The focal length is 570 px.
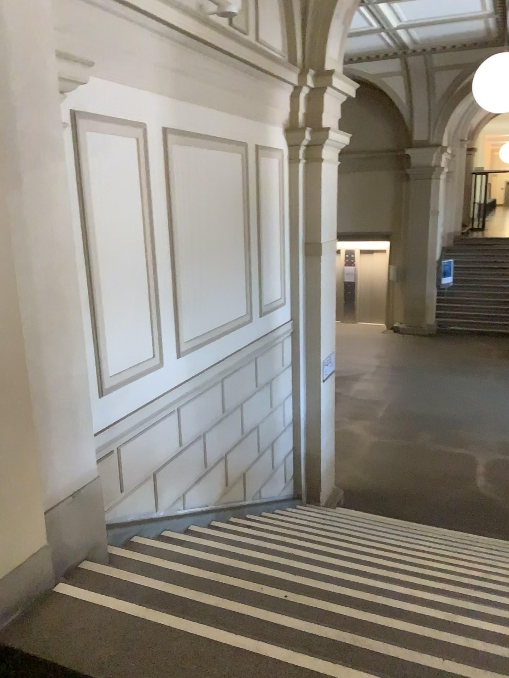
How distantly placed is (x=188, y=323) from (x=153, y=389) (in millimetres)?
583

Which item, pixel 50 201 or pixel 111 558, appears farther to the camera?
pixel 111 558

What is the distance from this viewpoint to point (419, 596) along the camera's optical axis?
284 cm

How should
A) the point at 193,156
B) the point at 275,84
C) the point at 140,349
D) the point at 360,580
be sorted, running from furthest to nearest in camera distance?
the point at 275,84
the point at 193,156
the point at 140,349
the point at 360,580

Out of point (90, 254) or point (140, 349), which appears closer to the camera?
point (90, 254)

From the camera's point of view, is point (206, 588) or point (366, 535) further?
point (366, 535)

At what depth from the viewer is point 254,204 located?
4.84 m

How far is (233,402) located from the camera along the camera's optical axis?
4.73m

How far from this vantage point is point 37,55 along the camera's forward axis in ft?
7.05

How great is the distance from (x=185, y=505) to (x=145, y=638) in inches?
85.3

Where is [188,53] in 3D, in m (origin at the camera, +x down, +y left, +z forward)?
(-1.81, 0.43, 3.62)

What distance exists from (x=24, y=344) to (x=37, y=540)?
74 centimetres

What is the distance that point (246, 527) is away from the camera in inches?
160

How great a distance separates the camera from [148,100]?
3.30 m

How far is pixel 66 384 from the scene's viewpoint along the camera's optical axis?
245 cm

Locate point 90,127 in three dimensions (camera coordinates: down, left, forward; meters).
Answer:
(-1.06, 0.83, 2.86)

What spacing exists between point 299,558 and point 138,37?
311 cm

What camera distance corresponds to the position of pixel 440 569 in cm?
353

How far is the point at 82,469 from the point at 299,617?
1.15 m

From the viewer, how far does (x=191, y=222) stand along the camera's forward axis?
389cm

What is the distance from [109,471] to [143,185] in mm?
1654

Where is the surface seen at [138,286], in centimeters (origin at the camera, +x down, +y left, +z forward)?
(-30, 70, 336)

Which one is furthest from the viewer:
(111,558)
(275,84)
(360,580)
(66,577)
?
(275,84)
